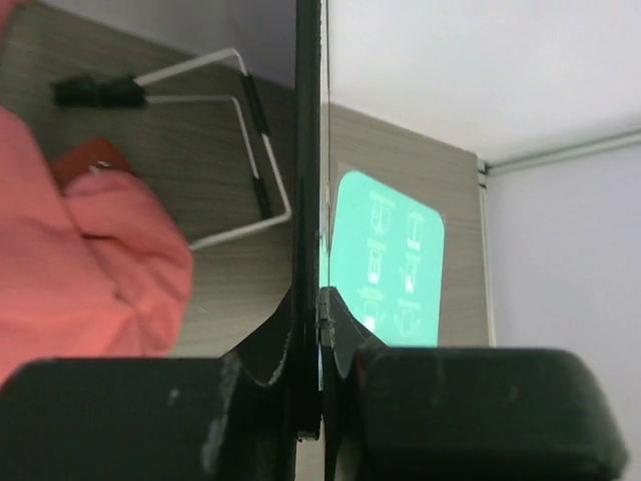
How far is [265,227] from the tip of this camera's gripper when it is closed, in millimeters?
311

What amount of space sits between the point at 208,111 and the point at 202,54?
0.06m

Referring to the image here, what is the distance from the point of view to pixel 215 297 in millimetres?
404

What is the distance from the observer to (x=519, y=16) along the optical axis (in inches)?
14.69

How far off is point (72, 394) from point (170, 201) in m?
0.38

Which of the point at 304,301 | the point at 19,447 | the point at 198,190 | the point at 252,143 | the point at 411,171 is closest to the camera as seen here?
the point at 19,447

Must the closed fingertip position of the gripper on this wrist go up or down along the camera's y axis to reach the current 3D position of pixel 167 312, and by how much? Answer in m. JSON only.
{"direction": "down", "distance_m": 0.037}

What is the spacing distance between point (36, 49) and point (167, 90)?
0.352ft

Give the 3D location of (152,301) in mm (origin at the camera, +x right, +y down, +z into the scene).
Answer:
(-130, 45, 301)

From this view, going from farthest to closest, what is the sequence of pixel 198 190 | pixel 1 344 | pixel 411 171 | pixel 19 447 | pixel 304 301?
pixel 411 171, pixel 198 190, pixel 1 344, pixel 304 301, pixel 19 447

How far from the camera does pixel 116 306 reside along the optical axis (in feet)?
0.91

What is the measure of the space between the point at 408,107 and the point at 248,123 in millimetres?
250

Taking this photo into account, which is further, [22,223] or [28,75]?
[28,75]

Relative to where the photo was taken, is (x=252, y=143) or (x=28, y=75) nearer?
(x=28, y=75)

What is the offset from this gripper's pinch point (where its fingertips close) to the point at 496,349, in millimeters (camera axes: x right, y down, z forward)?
(19, -9, -114)

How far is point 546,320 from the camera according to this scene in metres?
0.78

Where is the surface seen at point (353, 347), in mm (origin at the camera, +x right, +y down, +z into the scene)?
(7, 23, 87)

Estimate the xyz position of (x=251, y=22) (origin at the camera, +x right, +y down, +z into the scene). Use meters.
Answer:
(-0.066, -0.208, 0.369)

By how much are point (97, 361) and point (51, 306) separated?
10.64 inches

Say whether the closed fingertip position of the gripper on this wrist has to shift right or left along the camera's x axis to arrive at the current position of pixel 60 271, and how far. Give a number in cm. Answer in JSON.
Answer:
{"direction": "left", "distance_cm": 16.8}

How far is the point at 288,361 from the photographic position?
8.2cm

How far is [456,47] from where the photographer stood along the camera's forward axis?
423 mm

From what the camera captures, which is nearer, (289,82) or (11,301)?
(11,301)

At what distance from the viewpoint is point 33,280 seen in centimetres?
24.6

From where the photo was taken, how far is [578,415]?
31 millimetres

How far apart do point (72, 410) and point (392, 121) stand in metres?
0.64

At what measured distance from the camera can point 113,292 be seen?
0.28 meters
